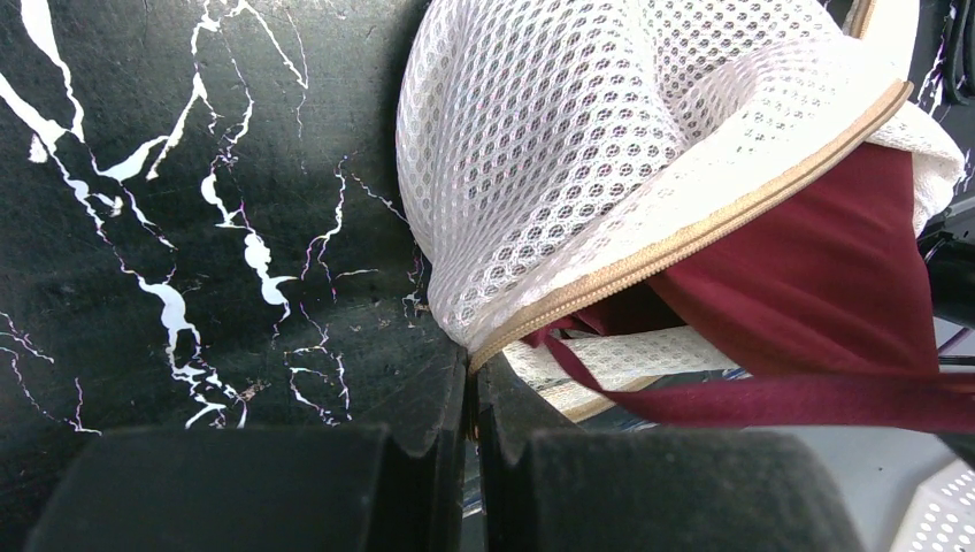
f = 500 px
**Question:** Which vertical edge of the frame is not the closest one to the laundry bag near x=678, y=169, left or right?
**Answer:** left

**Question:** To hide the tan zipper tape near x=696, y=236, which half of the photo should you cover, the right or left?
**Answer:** right

